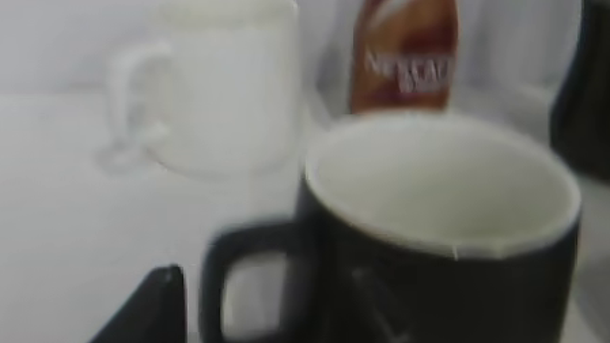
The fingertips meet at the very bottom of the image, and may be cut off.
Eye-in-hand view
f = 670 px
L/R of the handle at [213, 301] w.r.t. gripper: left
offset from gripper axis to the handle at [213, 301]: left: 1.2 cm and down: 4.5 cm
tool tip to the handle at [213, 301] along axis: 7.4 cm
